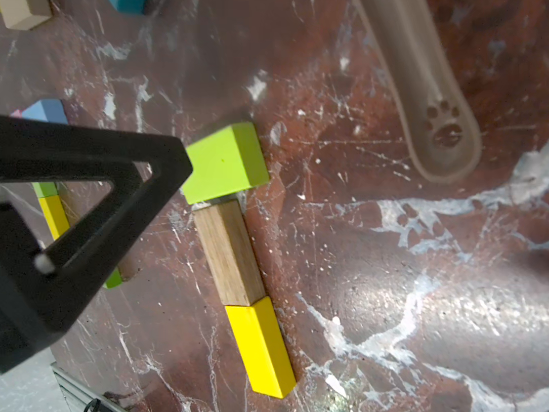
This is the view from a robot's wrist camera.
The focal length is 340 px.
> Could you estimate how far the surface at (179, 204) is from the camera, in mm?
261 mm from the camera.
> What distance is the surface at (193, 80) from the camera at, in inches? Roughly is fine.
Maybe 8 in.
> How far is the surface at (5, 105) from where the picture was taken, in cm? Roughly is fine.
The camera is 46 cm from the surface at (5, 105).
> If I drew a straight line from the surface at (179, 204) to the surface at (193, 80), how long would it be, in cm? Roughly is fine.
8 cm or so.
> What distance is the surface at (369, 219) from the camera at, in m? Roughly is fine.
Its depth is about 0.15 m.
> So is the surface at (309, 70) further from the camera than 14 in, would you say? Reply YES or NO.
NO
